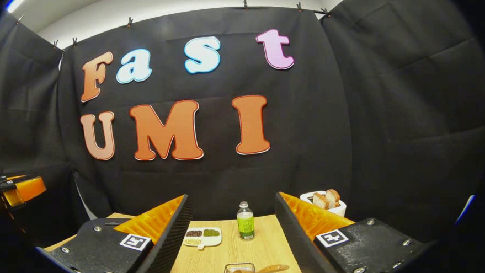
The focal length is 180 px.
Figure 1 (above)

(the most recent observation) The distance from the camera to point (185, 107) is 76.0 cm.
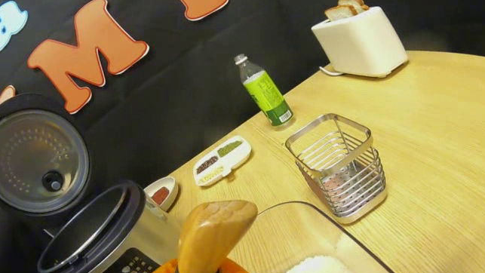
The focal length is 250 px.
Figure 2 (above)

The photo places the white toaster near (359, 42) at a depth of 42.2 cm.
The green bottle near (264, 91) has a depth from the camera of 53.1 cm.
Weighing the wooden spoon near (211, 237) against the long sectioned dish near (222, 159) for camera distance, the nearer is the wooden spoon.
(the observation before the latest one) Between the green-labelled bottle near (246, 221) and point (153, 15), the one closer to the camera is the green-labelled bottle near (246, 221).
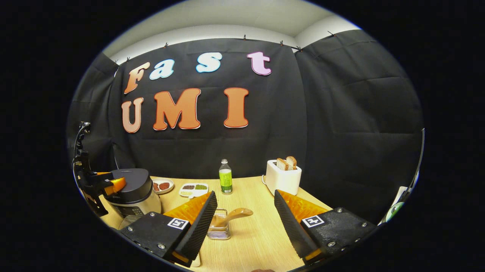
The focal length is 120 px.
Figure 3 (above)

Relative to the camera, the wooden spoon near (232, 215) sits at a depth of 20.4 cm.
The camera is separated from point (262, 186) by 61.4 cm.
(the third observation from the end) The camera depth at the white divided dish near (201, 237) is 61.3 cm.
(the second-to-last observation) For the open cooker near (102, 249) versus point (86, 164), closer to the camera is the open cooker near (102, 249).
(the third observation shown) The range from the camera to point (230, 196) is 52.0 cm.
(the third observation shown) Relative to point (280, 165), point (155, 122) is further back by 14.9 cm.
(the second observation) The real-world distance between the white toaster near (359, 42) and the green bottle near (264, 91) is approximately 24.8 cm.
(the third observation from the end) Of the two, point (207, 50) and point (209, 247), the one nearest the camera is point (209, 247).
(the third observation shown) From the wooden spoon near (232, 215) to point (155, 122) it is 78.7 cm.
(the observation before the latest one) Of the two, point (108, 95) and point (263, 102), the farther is point (108, 95).
